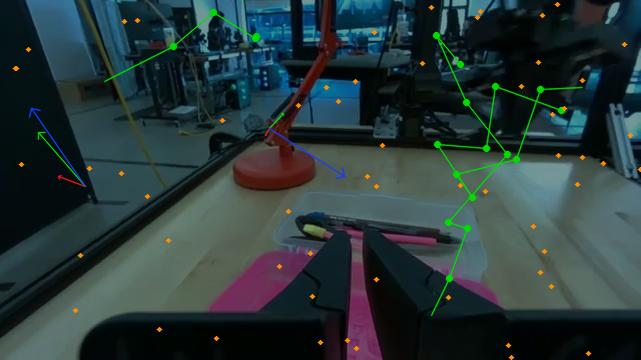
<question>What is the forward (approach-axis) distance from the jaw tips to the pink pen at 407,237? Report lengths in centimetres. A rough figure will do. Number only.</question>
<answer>25</answer>
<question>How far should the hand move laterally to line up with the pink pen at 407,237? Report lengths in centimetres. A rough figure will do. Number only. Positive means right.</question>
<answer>9</answer>
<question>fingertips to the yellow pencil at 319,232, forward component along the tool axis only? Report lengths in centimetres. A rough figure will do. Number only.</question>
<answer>24</answer>
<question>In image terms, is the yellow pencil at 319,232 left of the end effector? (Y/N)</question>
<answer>Y</answer>
